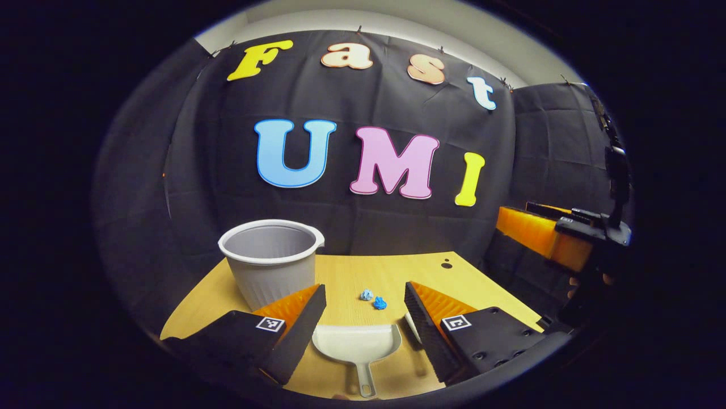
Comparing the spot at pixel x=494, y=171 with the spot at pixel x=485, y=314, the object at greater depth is the spot at pixel x=494, y=171.
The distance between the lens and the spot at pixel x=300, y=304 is 99 millimetres.
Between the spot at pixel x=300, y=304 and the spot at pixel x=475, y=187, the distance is 737 millimetres.
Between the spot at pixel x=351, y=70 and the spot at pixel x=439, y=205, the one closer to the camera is the spot at pixel x=351, y=70.
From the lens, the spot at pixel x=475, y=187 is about 623 millimetres away.
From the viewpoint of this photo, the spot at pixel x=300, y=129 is 489 millimetres away.
